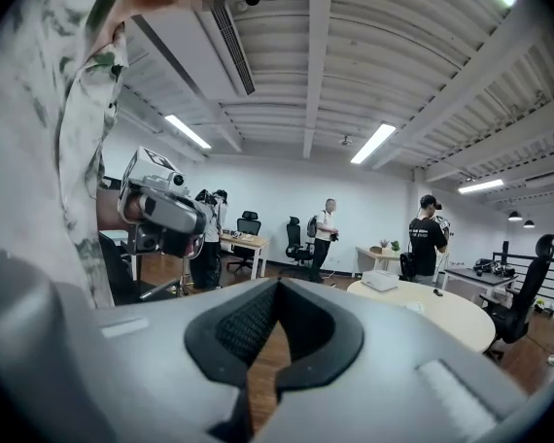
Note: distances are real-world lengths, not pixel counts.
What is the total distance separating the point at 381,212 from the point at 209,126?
4.56m

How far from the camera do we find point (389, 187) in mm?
3061

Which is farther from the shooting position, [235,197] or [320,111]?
[235,197]

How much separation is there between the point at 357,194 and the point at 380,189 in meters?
0.65

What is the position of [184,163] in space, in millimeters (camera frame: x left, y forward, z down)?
(2834, 3816, -1701)

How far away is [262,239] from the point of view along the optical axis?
8.173 feet

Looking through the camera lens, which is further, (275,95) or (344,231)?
(344,231)

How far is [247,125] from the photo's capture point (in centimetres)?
270.8

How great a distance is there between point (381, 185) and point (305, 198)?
1.96m

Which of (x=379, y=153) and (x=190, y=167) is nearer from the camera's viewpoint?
(x=379, y=153)

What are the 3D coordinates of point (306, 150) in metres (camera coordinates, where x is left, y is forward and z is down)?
(-0.626, 2.834, -1.500)

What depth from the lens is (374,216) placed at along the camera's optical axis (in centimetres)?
314.4

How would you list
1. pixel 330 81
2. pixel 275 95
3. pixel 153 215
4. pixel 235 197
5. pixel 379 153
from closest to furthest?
pixel 153 215
pixel 330 81
pixel 275 95
pixel 379 153
pixel 235 197

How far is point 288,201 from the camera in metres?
3.43

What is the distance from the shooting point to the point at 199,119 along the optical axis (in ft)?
8.16

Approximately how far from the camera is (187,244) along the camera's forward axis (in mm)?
170

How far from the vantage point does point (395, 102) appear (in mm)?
1304

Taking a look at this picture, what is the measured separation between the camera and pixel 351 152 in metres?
3.07

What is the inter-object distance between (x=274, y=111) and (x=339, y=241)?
305.5 centimetres

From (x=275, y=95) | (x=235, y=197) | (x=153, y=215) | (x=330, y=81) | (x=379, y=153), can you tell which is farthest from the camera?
(x=235, y=197)

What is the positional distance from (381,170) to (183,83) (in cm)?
427.6

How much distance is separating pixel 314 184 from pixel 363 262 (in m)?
2.23

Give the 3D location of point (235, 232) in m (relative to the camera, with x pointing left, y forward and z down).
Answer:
(0.621, 2.175, 0.173)
